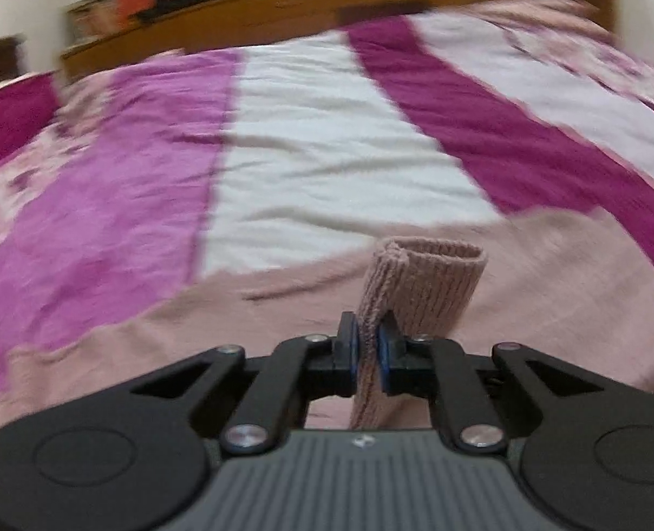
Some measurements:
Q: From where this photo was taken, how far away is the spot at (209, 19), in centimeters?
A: 189.9 cm.
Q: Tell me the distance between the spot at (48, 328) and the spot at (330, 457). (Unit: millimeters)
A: 380 mm.
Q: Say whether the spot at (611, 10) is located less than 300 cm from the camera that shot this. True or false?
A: True.
